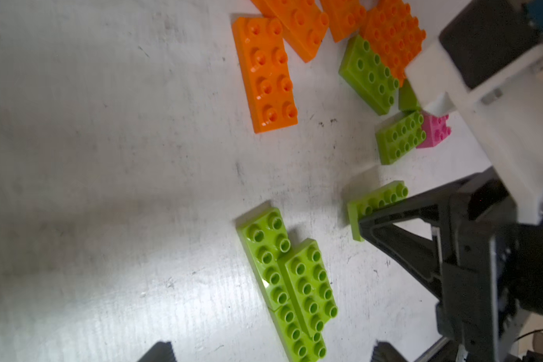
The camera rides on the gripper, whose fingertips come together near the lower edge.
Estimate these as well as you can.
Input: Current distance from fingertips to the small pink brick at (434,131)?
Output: 27.0 cm
